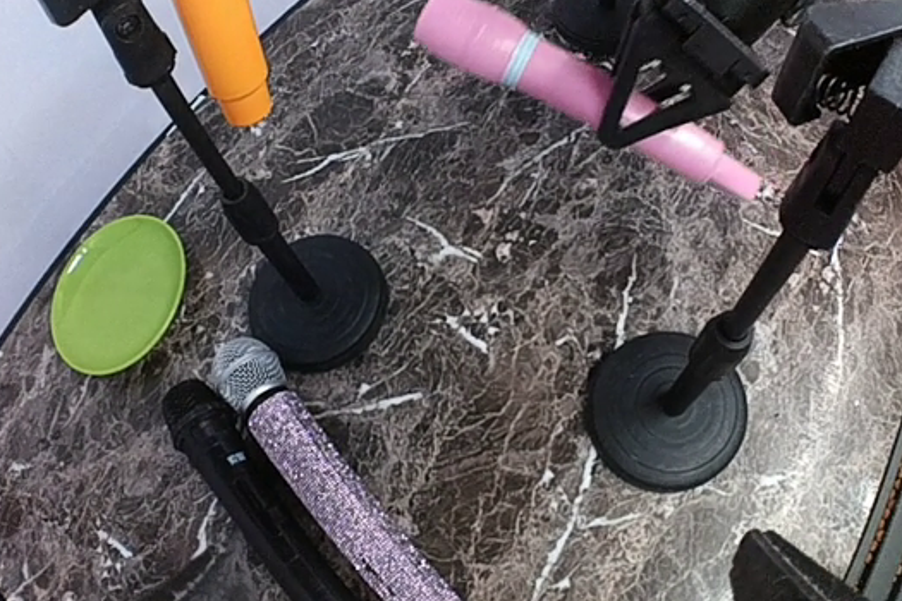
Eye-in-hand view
If the picture were gradually cropped from its right side, which of the small tripod near [883, 62] or the pink microphone near [471, 33] would survive longer?
a. the small tripod
b. the pink microphone
-> b
Would tapping the purple glitter microphone near [249, 380] from the right move it closer to the middle of the image?
a. yes
b. no
-> b
Someone told to hand over the left one of the purple glitter microphone near [249, 380] and the pink microphone near [471, 33], as seen in this photo, gives the purple glitter microphone near [249, 380]. Was that wrong?
a. yes
b. no
-> b
If the black microphone near [200, 419] were slid sideways to the nearer side edge of the photo, which edge would it reach, right or left?
a. right
b. left
-> b
Which way, rightward or leftward in the camera's view, must the black microphone near [200, 419] be slid to knock into the small tripod near [883, 62]?
a. leftward
b. rightward
-> b
